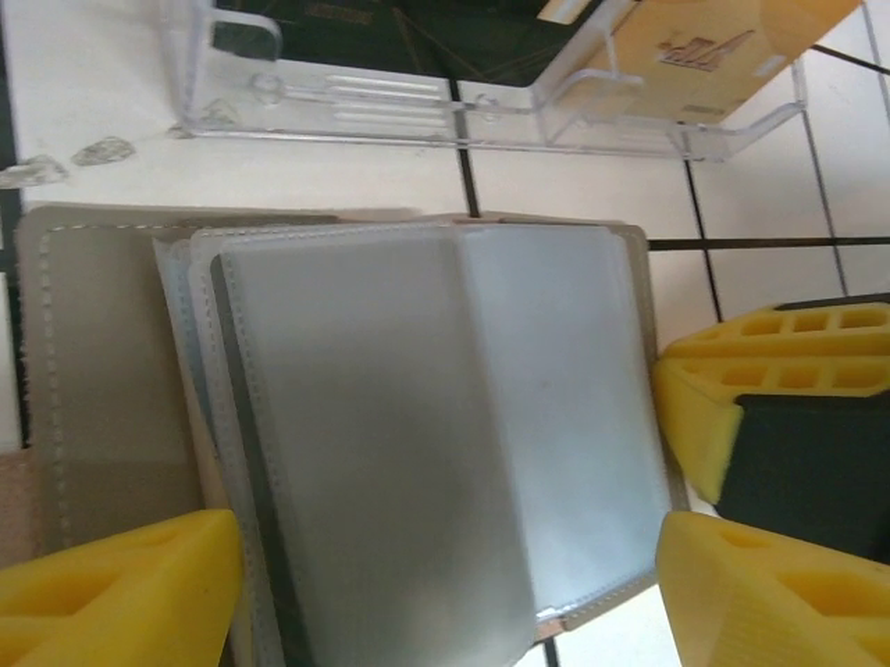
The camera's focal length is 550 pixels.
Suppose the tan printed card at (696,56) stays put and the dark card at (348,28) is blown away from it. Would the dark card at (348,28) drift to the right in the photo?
no

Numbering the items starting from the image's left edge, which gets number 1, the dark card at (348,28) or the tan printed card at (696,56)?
the dark card

